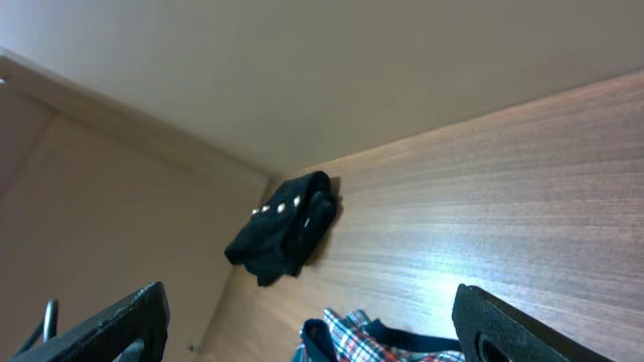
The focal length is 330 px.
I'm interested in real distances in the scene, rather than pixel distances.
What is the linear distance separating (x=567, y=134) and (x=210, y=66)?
21.83 inches

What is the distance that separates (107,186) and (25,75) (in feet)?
1.145

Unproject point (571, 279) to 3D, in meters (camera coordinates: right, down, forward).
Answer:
(0.226, 0.088, 0.289)

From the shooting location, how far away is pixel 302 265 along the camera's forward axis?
69.0 centimetres

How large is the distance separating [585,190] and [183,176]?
988mm

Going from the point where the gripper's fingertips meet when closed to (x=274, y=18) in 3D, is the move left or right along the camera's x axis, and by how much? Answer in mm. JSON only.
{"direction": "left", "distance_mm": 59}

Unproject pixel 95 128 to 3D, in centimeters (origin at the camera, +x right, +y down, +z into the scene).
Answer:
(-64.7, -15.1, 93.6)

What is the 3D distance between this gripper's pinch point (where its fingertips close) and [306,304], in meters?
0.558

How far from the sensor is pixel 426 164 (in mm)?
515

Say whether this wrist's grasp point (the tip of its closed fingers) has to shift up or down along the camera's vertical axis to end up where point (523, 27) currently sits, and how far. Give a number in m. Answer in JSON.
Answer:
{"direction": "up", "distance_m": 0.189}

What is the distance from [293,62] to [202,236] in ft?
2.334

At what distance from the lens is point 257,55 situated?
1.717 feet

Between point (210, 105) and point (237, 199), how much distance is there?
417 mm

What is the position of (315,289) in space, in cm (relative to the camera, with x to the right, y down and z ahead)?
(-0.6, 20.4, 61.2)

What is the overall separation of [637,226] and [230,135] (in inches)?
31.93

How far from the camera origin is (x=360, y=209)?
60.9 cm

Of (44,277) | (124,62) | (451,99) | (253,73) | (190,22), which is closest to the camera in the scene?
(451,99)

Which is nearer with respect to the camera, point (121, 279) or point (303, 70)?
point (303, 70)

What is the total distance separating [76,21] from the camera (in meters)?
0.610

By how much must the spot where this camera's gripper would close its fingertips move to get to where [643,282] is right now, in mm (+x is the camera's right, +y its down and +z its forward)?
(251, 44, 156)

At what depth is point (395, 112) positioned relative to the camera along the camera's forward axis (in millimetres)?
533

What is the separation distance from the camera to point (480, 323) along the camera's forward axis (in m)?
0.082

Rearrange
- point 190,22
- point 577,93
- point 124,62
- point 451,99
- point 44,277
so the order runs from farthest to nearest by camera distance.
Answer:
point 44,277 > point 124,62 > point 190,22 > point 451,99 > point 577,93

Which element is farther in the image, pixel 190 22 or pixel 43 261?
pixel 43 261

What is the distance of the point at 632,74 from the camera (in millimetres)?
323

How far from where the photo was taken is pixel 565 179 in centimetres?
33.1
